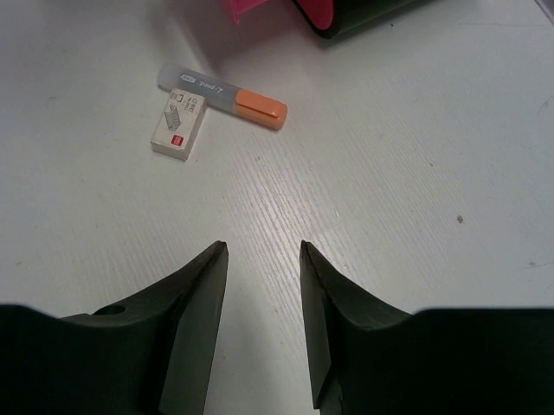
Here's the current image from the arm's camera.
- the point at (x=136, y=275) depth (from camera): 0.27 m
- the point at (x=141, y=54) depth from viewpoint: 0.31 m
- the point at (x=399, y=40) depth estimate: 0.34 m
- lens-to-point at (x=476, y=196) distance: 0.31 m
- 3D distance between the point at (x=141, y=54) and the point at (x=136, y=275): 0.20 m
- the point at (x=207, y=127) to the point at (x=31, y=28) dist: 0.19 m
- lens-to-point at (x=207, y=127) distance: 0.30 m
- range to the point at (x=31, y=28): 0.31 m
